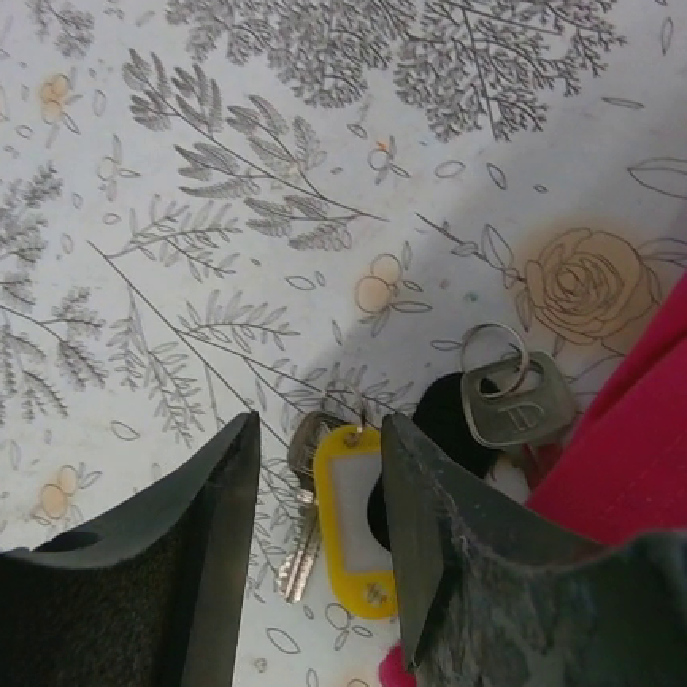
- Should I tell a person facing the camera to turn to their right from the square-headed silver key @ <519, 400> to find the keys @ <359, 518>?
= yes
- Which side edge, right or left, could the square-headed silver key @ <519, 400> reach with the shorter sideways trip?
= right
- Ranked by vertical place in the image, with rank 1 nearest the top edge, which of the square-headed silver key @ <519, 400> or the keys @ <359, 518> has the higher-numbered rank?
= the keys
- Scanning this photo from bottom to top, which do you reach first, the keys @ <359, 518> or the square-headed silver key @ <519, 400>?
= the keys
